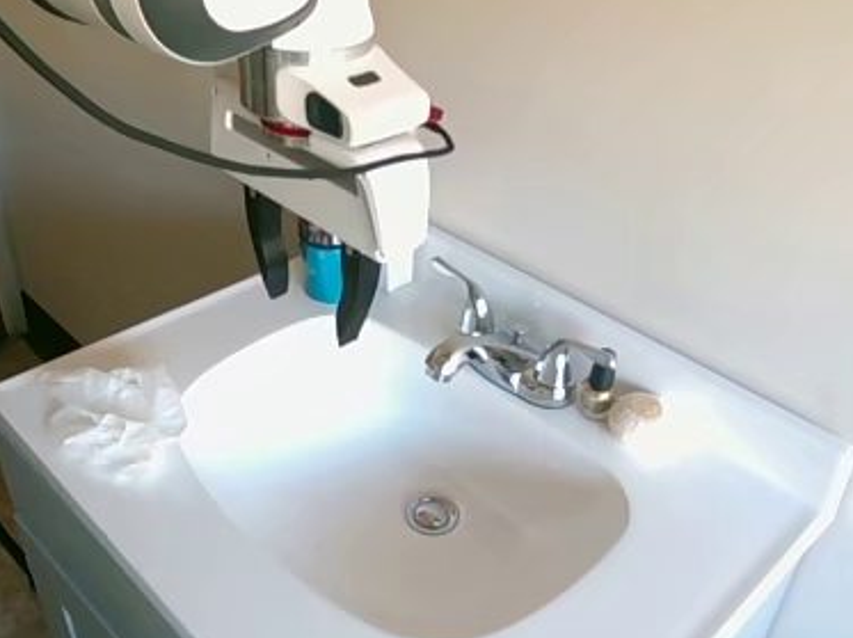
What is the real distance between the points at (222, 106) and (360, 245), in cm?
15.7
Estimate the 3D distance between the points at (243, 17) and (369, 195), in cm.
13.3
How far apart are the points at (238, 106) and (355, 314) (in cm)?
16.6
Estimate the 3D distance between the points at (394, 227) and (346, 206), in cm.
4.0
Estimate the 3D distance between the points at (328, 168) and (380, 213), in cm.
5.8
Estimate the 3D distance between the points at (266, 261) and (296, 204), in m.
0.09
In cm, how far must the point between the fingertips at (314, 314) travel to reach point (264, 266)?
5.5
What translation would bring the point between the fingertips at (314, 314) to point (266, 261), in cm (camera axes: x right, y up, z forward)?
-3.7, 4.0, 0.2
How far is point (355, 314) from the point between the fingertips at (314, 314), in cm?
6.0
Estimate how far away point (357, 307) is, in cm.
63.2
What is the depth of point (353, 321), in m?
0.64
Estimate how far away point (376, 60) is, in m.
0.56
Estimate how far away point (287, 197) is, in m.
0.62
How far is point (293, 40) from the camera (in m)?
0.52
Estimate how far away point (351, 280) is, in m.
0.61
